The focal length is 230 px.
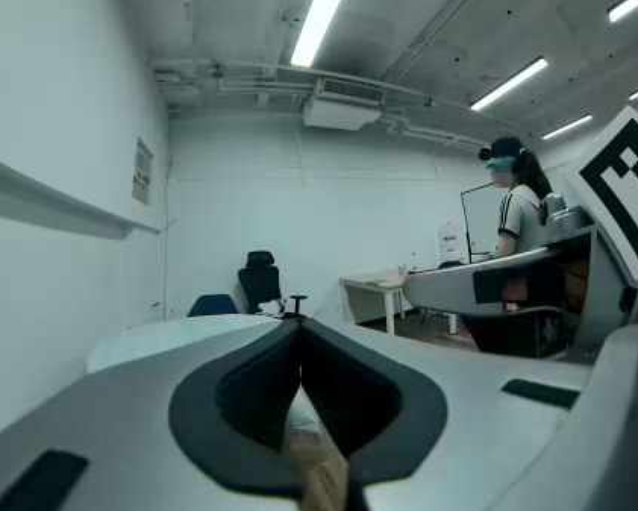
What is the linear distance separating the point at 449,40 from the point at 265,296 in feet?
12.844

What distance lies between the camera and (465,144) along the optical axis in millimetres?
3583

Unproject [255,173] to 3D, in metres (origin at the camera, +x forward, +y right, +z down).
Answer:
(2.576, -0.771, -0.986)

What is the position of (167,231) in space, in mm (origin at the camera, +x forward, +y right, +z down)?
(2210, -1674, -215)

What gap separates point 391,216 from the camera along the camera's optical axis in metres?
3.317

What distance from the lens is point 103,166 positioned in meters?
0.931

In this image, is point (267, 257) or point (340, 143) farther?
point (340, 143)

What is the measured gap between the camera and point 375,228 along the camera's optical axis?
3200 millimetres

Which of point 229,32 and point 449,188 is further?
point 449,188

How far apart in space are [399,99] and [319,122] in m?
1.335

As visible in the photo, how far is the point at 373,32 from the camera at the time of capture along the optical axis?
173.6cm

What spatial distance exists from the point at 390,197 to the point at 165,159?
308.1 cm

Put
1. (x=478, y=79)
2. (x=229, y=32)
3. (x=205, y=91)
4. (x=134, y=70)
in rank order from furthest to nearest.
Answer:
(x=478, y=79) > (x=205, y=91) > (x=229, y=32) > (x=134, y=70)

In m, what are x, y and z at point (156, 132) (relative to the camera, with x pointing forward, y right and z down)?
(1.732, -1.631, -1.184)

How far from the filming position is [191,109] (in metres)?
2.095

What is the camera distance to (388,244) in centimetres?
328.0

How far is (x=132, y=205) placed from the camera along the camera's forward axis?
54.52 inches

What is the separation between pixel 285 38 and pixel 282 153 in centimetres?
137.9

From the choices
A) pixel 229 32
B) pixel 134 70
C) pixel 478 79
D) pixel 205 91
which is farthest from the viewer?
pixel 478 79

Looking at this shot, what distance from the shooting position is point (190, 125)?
7.373 feet

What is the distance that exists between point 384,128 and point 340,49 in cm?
163.3

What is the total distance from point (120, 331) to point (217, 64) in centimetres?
237.3
